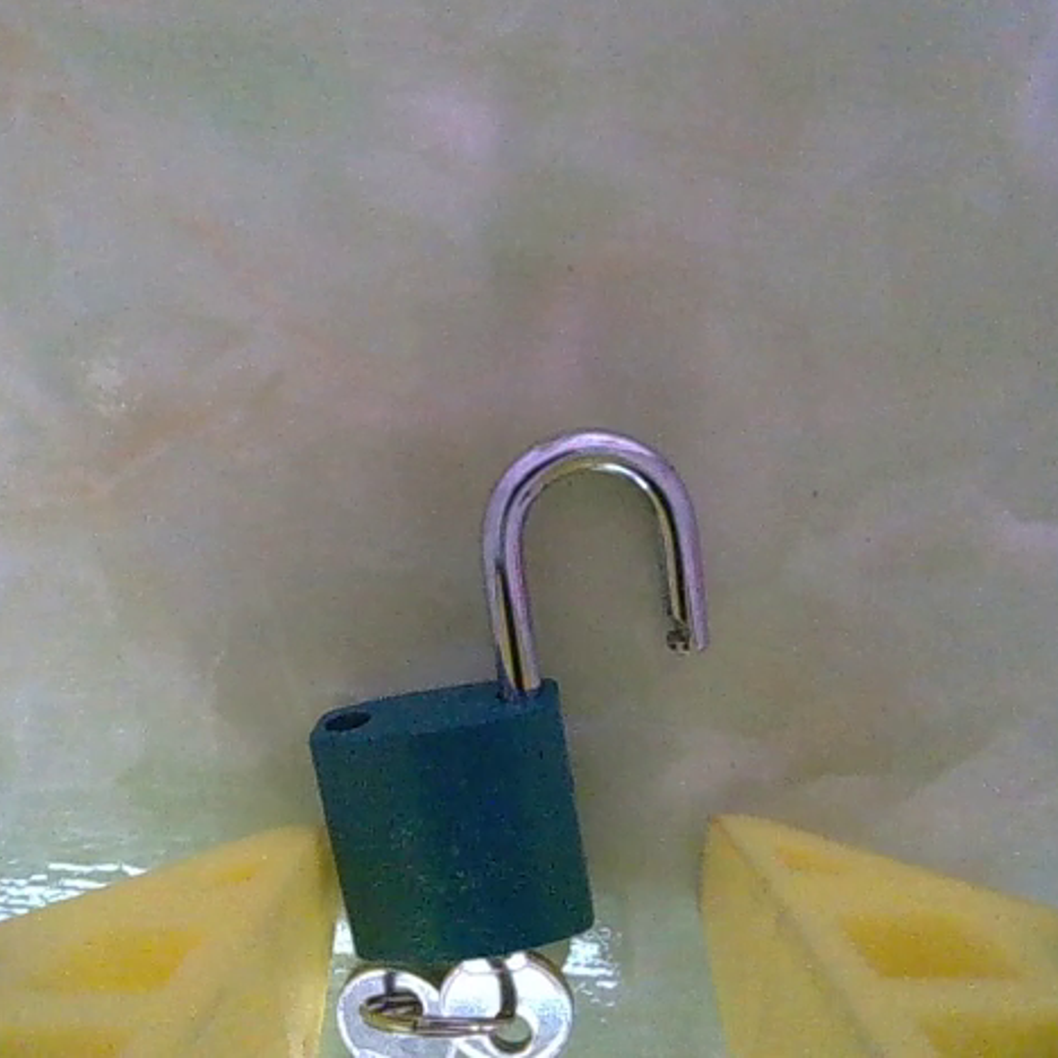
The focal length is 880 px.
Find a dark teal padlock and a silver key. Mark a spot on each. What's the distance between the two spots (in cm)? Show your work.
Dark teal padlock: pixel (446, 792), depth ~ 8.2 cm
Silver key: pixel (482, 989), depth ~ 9.2 cm
Difference in the image plane ~ 2.4 cm
Depth difference = 9.2 - 8.2 = 1.0 cm
Total distance = sqrt(difference in the image plane**2 + depth difference**2) = sqrt(2.4**2 + 1.0**2) = 2.6 cm
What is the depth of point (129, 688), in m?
0.094
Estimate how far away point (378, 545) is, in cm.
9.0
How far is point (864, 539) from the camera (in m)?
0.087
